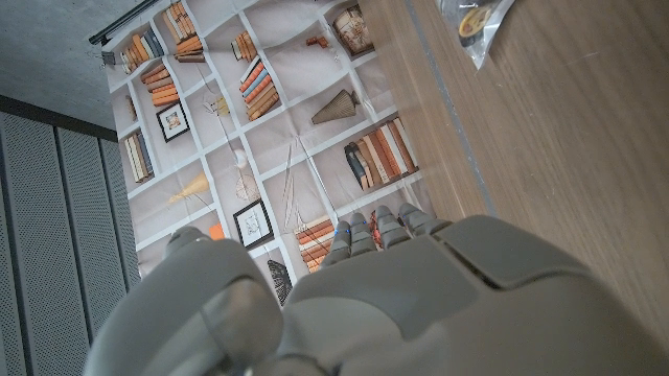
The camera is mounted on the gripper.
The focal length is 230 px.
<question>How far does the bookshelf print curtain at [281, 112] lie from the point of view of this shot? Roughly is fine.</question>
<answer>67 cm</answer>
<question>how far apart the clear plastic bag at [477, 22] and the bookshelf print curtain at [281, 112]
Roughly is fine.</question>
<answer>55 cm</answer>
